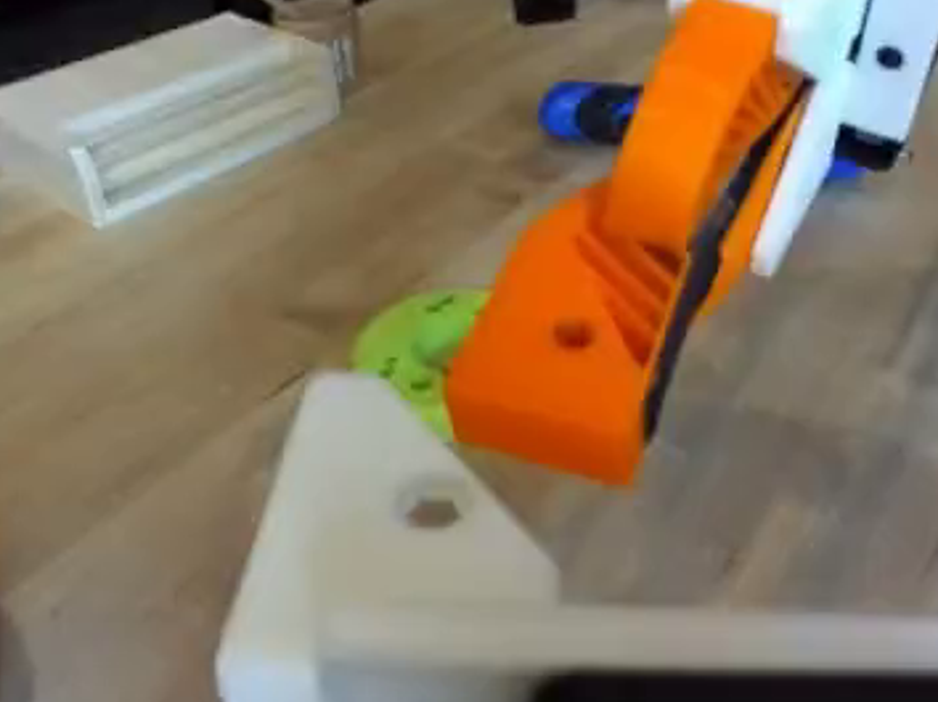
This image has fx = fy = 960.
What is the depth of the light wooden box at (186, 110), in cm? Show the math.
Physical span ≈ 20.8 cm
Opposite edges: (6, 171), (330, 63)
Span in pixels = √((330 − 6)² + (171 − 63)²) = 342 px
Depth = focal length × physical span / span in pixels = 960 × 20.8 / 342 = 58.4 cm
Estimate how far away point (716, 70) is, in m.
0.187
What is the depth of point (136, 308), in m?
0.488
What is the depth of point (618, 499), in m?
0.384
